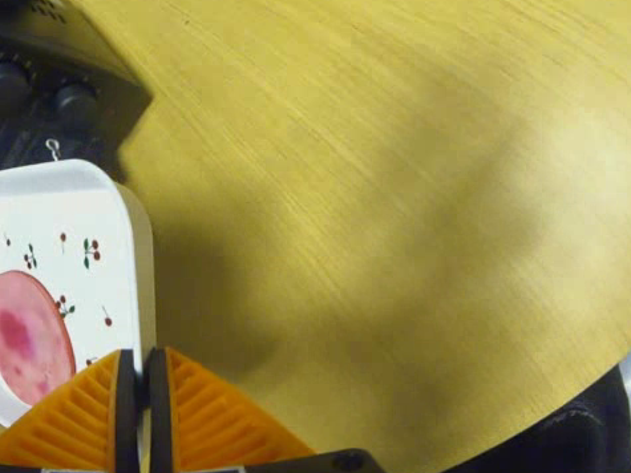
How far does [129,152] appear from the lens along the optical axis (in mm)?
343

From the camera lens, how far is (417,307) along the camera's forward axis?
0.751 feet

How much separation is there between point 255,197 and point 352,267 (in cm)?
8.6

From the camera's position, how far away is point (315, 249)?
260mm

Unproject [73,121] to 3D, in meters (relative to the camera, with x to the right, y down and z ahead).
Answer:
(-0.166, -0.092, 0.260)

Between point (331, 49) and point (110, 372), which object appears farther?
point (331, 49)

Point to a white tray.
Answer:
(72, 214)

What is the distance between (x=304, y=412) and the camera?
253 millimetres

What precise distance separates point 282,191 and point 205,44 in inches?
6.40

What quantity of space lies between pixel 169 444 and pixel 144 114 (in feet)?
1.070

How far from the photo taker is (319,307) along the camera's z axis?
0.256 metres

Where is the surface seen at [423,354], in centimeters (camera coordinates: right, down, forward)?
(6.3, 7.2, 22.5)

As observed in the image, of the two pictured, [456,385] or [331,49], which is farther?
[331,49]

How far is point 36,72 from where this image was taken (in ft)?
0.734

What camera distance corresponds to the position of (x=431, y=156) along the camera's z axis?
0.229 metres

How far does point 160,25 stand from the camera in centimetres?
34.0

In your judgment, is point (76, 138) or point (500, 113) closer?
point (500, 113)
